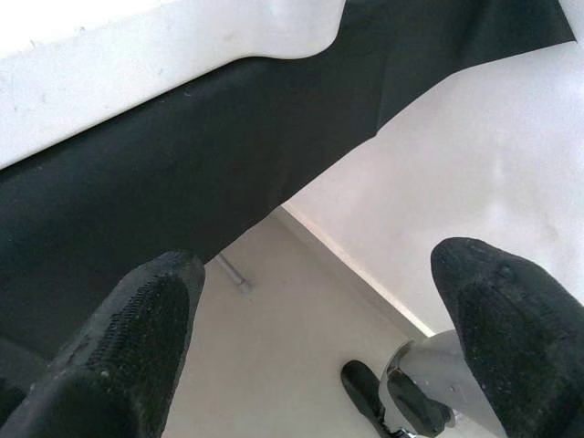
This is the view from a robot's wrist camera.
(1) Tell me the distance between the camera and the spot at 483,221.
Solution: 19.8in
(2) Guess how far the spot at 479,318 is from the lens.
Solution: 3.1in
(3) Looking at this photo, what's the depth of the spot at 148,67?
Solution: 6.6in
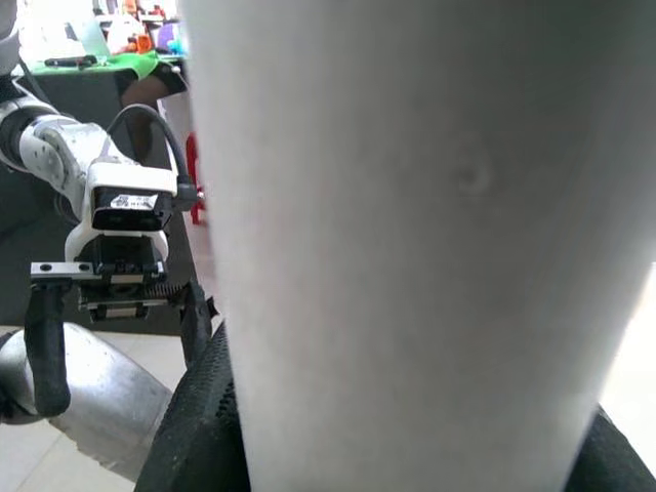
(4) Tell me the distance between the camera and the spot at 412,210.
Solution: 1.7in
(5) Guess how far the spot at 509,164 is from the lens.
Solution: 1.6in
(6) Looking at this photo, what's the depth of the spot at 650,141?
Solution: 1.6in
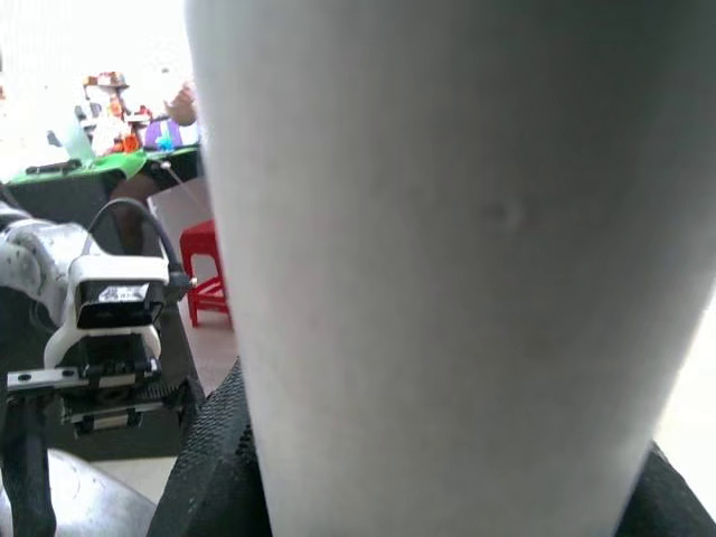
(7) Tell me the distance between the camera and the spot at 109,379.
Solution: 10.2in
(8) Guess how far the spot at 452,430 is from the lens.
Solution: 1.9in
(9) Looking at this photo, what's the depth of the spot at 29,274?
Solution: 13.0in
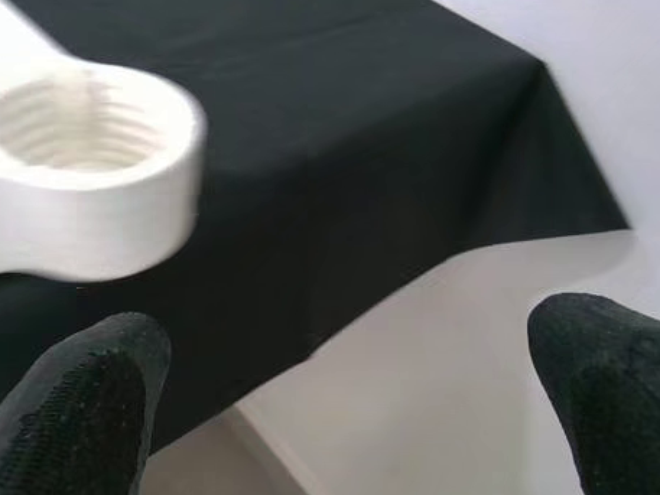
(10) Tell me the distance between the camera and the spot at 406,13.
Solution: 16.1in
(11) Guess how far the spot at 636,354 is from the lens.
Solution: 2.9in
(12) Looking at this photo, what's the depth of the spot at 350,156?
Solution: 11.6in
